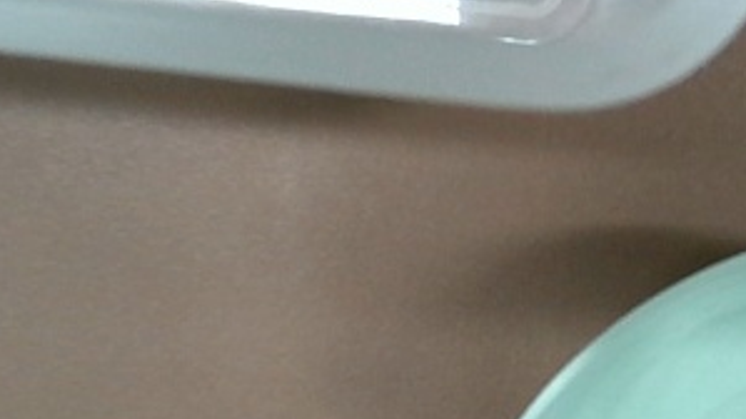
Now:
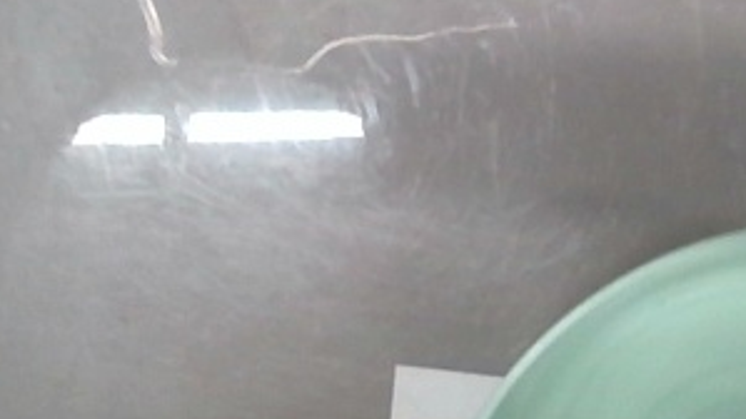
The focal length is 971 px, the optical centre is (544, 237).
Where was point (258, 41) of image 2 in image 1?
out of view
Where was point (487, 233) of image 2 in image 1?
out of view
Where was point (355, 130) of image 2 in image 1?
out of view
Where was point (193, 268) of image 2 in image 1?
out of view
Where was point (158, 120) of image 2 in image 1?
out of view
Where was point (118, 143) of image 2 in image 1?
out of view
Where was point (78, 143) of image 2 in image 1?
out of view
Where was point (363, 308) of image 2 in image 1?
out of view
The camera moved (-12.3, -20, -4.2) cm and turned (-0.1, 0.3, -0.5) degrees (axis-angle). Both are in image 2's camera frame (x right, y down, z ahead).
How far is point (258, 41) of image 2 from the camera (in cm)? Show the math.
Match in image 1: out of view, so can't triangulate
Depth by eye ≈ 18.3 cm
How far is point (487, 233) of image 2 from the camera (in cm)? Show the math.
Match in image 1: out of view, so can't triangulate
Depth by eye ≈ 18.7 cm
